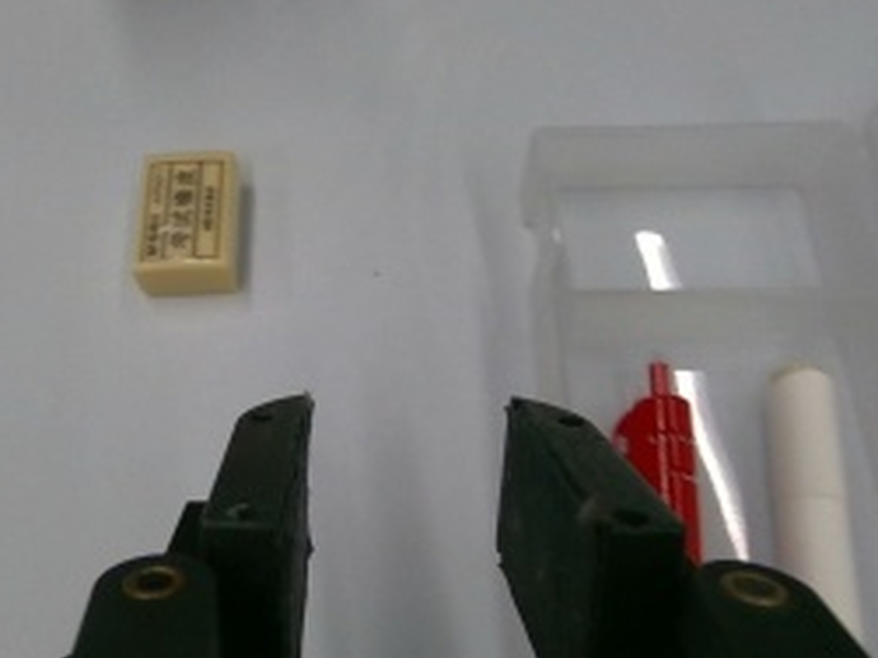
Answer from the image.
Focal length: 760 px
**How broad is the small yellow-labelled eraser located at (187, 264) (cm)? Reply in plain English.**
The real-world width of the small yellow-labelled eraser located at (187, 264) is close to 2.3 cm.

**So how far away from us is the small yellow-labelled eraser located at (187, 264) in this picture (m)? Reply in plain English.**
Along the camera's viewing axis, the small yellow-labelled eraser located at (187, 264) is 0.171 m out.

